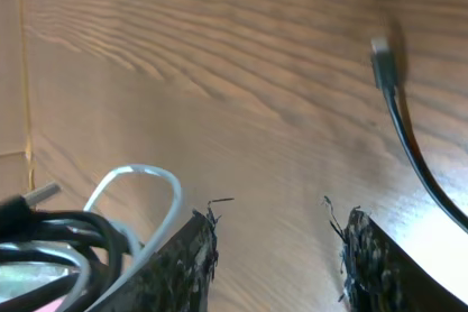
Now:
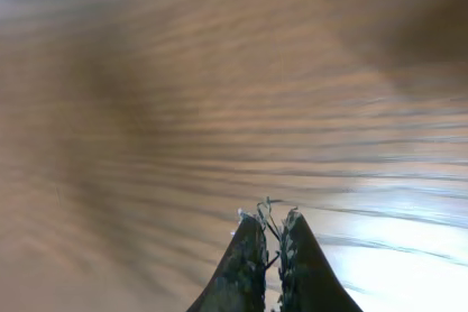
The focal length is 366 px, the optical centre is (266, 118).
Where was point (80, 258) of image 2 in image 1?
[288, 111]
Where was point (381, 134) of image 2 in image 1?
out of view
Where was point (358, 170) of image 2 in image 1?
out of view
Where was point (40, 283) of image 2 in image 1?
[218, 129]
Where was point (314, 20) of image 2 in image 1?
out of view
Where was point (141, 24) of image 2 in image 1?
out of view
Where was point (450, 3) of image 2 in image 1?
out of view
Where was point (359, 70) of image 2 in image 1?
out of view
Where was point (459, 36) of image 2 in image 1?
out of view
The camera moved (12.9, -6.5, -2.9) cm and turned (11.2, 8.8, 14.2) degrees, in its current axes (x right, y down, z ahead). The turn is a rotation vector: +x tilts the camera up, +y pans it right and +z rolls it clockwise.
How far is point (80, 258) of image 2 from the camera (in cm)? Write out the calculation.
Match in image 1: (288, 111)
Lens distortion: small
Without the rotation = (288, 111) rotated by (-11.2, -8.8, -14.2) degrees = (239, 184)
Disparity in x = 239 − 80 = 159 px
Pixels from centre = 239 − 266 = -27 px
Depth = (focal length × move right − pixels from centre × move ahead) / disparity = (366 × 12.9 − (-27) × (-2.9)) / 159 = (4721.4 − 78.3) / 159 = 4643.1 / 159 = 29.2 cm
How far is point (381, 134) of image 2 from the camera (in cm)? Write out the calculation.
Match in image 1: out of view, so can't triangulate
Estimated depth ≈ 14.8 cm
